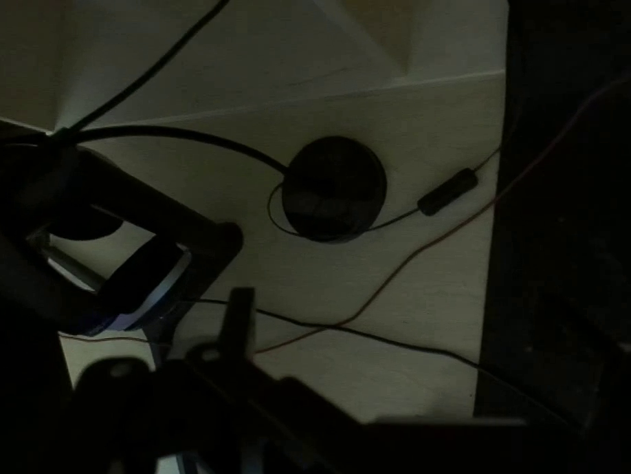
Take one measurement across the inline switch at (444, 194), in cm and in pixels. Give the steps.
Physical size ≈ 6.2 cm
Edge pixels: (420, 211), (476, 173)
Size in pixels = √((476 - 420)² + (211 - 173)²) = 68 px
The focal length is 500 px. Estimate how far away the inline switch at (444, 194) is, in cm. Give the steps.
Distance from the camera = focal length × physical size / size in pixels = 500 × 6.2 / 68 = 45.6 cm
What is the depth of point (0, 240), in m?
0.38
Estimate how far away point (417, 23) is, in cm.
51.8
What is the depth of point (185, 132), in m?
0.64
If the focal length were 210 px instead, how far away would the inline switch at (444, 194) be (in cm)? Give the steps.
Distance from the camera = focal length × physical size / size in pixels = 210 × 6.2 / 68 = 19.1 cm
